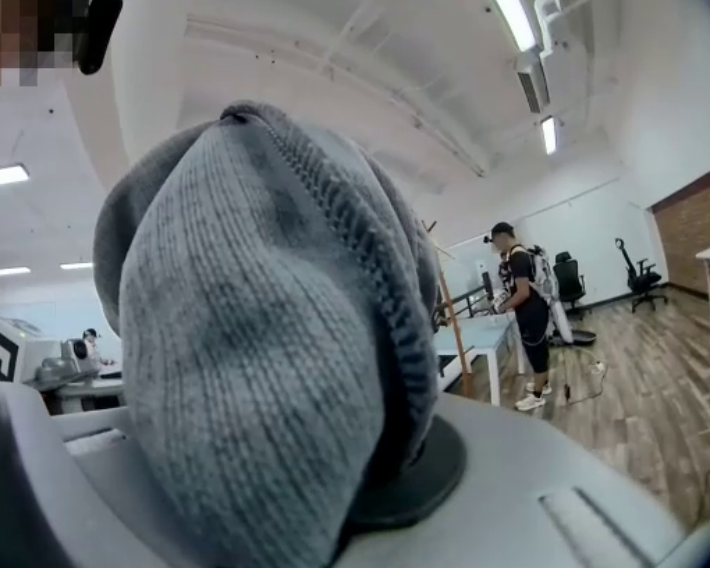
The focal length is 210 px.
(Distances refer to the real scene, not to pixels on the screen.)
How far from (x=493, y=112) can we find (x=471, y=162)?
1360mm

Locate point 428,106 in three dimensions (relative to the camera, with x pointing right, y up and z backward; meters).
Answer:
(1.028, 2.247, -2.149)

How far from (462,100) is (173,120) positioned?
3.569 m

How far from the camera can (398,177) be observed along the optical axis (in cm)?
407.6

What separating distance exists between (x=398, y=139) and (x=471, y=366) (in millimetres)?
3523

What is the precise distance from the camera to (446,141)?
2.849 meters

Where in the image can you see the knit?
[267, 352]

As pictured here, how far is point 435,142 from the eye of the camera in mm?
2876

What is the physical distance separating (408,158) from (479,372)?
11.809ft

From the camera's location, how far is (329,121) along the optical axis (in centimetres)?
221.8

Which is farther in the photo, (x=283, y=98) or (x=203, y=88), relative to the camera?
(x=283, y=98)

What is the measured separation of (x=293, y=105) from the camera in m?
1.805

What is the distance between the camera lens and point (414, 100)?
2.028 m

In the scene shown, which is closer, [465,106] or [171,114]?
[171,114]

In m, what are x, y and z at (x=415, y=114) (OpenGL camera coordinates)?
(0.834, 2.091, -2.157)

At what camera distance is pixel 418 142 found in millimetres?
2992

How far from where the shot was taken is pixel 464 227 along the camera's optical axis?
16.266ft

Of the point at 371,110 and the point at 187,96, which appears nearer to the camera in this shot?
the point at 187,96
